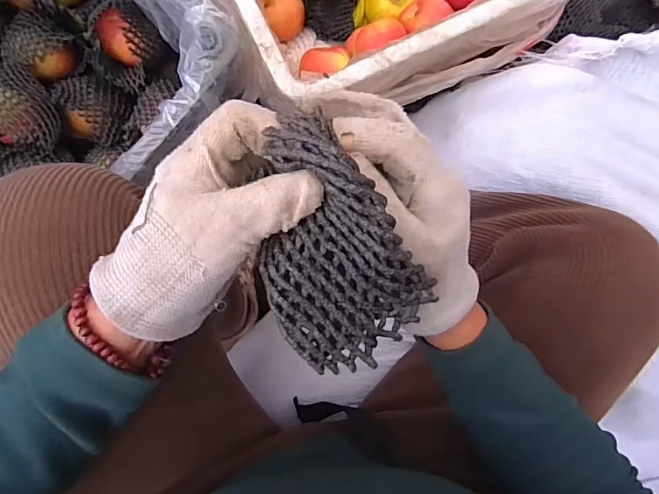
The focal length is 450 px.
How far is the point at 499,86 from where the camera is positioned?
0.476m

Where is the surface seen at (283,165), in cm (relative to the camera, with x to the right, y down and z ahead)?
(-2.0, -3.7, 20.1)

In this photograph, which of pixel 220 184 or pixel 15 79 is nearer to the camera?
pixel 220 184

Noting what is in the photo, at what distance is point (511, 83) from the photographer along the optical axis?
471 millimetres

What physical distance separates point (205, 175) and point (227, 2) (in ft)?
0.895

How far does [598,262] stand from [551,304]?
5.0 cm

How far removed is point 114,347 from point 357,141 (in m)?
0.155

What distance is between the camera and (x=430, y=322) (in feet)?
0.808

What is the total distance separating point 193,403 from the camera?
350 mm

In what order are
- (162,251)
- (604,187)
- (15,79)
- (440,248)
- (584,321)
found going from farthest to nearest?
(15,79) > (604,187) > (584,321) > (440,248) > (162,251)

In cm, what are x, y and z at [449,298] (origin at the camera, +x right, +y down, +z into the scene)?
(6.5, 2.8, 24.1)

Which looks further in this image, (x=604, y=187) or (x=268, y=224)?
(x=604, y=187)

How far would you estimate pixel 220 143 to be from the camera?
8.11 inches

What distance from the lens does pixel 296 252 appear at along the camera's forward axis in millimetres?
208

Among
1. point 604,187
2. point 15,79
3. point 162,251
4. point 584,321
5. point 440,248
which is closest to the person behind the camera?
point 162,251

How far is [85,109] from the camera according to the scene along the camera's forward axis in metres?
0.510

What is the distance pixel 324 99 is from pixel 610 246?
268 mm

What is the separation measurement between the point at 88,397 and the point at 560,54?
56.9 centimetres

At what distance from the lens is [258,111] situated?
205 mm

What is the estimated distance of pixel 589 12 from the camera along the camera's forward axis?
59.2cm

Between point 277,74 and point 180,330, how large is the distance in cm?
26.1

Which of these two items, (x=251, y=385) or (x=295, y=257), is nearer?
(x=295, y=257)

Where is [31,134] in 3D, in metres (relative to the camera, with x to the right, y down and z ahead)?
(-0.309, -0.117, 0.469)
